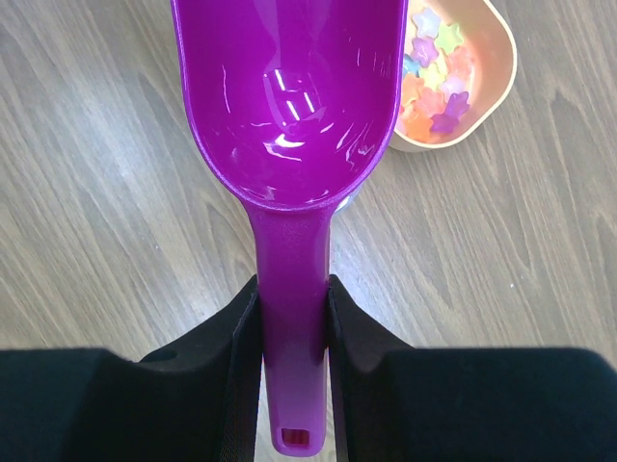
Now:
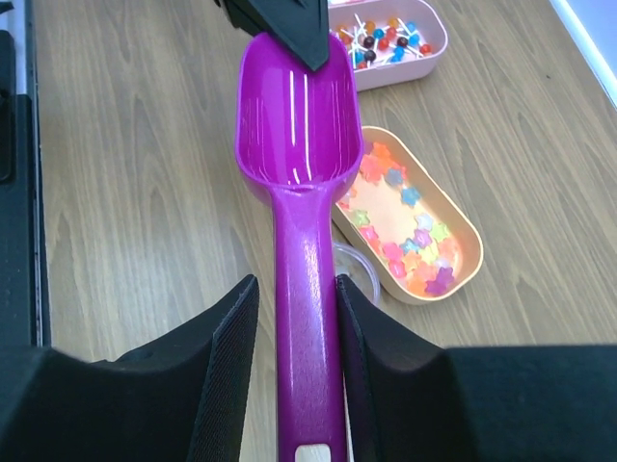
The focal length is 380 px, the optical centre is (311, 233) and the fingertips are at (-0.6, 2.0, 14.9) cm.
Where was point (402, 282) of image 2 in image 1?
[399, 124]
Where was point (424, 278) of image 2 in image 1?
[429, 113]
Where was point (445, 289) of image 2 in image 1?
[458, 125]
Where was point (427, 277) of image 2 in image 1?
[433, 111]
